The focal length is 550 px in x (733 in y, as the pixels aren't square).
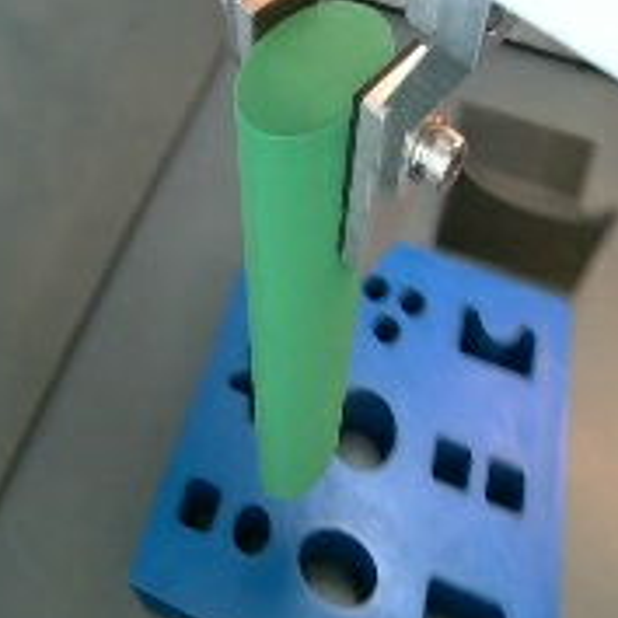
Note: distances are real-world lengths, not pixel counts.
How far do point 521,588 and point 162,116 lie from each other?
0.402 m

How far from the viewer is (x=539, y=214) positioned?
417 millimetres

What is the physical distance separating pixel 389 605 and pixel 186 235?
0.278m

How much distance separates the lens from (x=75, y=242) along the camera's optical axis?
41.9cm

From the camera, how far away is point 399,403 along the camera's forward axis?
352 mm

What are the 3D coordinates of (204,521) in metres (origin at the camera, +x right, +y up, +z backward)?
(-0.069, -0.105, -0.357)

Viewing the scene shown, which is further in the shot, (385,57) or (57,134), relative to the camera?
(57,134)

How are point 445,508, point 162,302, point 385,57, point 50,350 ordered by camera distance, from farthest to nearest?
point 162,302
point 50,350
point 445,508
point 385,57

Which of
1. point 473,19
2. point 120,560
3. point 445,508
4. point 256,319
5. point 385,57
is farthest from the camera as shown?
point 120,560

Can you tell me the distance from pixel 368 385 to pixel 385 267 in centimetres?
7.5

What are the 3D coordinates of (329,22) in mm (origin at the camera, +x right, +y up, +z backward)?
(5, 53, -134)

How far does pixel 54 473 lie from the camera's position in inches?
14.65

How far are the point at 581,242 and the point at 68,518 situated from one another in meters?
0.399

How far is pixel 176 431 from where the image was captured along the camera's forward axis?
1.278 feet

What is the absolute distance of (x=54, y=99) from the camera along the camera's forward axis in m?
0.414

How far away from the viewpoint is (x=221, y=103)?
538 mm

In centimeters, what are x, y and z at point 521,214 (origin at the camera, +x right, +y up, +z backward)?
(16.2, 5.4, -42.2)

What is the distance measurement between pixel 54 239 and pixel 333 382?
0.988 feet

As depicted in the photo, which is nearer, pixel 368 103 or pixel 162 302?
pixel 368 103

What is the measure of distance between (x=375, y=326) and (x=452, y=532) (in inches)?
4.46

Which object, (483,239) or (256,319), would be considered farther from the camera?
(483,239)

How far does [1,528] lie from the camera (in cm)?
35.4

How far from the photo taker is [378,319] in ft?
1.248
